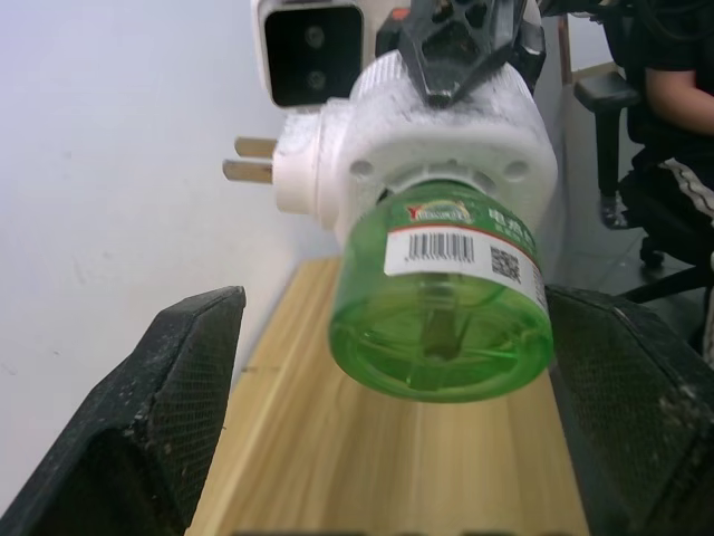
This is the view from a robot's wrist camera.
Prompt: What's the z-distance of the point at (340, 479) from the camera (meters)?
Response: 0.317 meters

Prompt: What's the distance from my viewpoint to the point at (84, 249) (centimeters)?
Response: 35.1 centimeters

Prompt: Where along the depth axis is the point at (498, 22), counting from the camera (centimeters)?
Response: 10.4 centimeters

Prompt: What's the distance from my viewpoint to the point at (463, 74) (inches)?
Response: 3.8 inches

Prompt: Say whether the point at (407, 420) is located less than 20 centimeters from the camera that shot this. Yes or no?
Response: no

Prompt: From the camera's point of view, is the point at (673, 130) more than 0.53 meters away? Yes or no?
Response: yes

